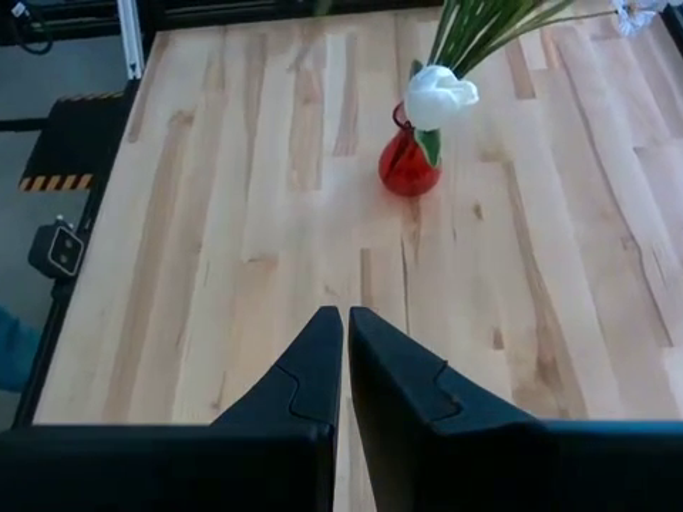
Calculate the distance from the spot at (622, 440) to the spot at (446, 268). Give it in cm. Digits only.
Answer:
44.9
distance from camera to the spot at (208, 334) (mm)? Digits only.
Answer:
459
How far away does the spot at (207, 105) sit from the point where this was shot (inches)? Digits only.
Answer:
24.3
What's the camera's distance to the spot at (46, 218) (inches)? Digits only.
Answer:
63.6
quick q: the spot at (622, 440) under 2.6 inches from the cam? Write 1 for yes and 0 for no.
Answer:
1
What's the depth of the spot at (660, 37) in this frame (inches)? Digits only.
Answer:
24.2
